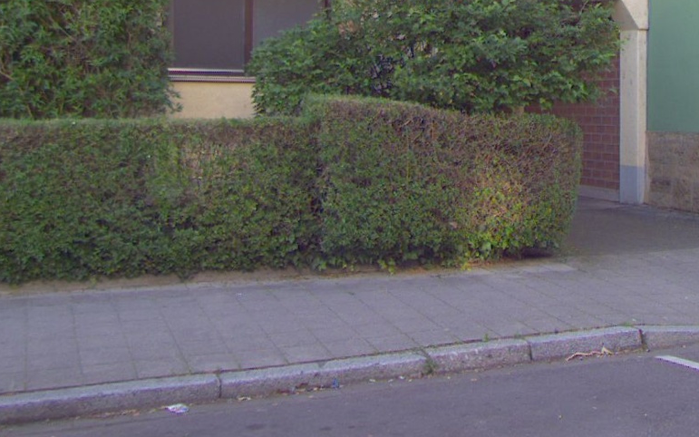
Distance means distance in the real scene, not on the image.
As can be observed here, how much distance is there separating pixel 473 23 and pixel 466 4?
0.73 meters

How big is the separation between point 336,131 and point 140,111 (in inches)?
81.2

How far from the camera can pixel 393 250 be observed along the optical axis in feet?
27.2

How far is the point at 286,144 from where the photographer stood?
7.90 meters

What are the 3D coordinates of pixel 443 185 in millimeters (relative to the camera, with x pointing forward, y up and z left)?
(7909, 281, -846)

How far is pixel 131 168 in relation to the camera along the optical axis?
24.7ft

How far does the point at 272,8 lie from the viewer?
1080 cm

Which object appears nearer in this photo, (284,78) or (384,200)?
(384,200)

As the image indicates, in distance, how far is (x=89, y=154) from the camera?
285 inches

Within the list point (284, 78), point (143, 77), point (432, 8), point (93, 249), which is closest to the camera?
point (93, 249)

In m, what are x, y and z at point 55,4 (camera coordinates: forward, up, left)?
(8.36, 1.91, 2.71)

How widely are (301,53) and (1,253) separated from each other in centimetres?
310

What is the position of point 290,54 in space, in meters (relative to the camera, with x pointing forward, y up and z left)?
(8.59, 1.52, 0.57)

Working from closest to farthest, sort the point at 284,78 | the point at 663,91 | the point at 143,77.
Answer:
the point at 284,78 → the point at 143,77 → the point at 663,91

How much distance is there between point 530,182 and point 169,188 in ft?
10.8

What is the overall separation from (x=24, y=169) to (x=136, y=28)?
219cm

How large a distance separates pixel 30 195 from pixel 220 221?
1488 mm

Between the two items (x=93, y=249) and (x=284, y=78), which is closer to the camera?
(x=93, y=249)

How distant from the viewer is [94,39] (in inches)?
319

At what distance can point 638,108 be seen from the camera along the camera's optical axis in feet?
41.6

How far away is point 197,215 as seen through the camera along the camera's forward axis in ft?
24.8

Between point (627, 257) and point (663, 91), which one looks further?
point (663, 91)

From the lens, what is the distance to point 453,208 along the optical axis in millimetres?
8021
